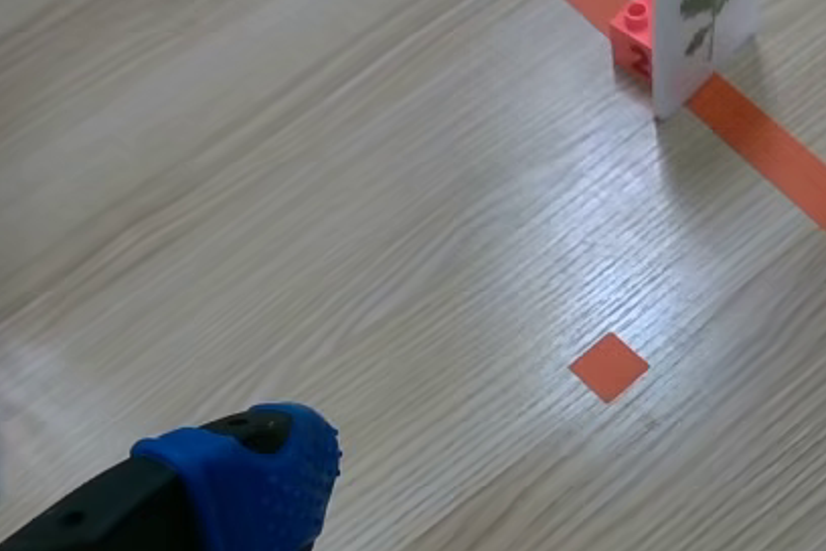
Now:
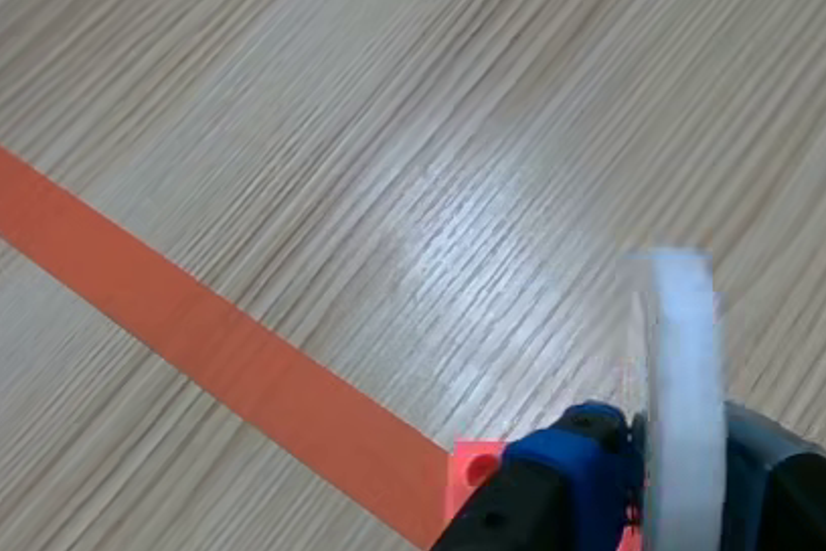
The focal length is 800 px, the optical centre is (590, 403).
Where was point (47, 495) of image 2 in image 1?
out of view
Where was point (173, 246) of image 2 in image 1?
out of view
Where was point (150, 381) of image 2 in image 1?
out of view
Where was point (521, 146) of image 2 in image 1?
out of view
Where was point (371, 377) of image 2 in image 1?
out of view
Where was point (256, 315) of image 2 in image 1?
out of view
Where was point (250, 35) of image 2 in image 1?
out of view
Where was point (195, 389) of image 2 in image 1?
out of view
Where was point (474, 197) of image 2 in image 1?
out of view
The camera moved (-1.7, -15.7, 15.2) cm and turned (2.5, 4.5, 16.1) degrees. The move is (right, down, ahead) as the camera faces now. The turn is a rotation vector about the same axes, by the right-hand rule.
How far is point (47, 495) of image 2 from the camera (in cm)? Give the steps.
Same point in image 1: out of view, so can't triangulate
Depth by eye: about 19.3 cm
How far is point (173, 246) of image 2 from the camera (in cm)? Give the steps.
Same point in image 1: out of view, so can't triangulate
Depth by eye: about 21.2 cm
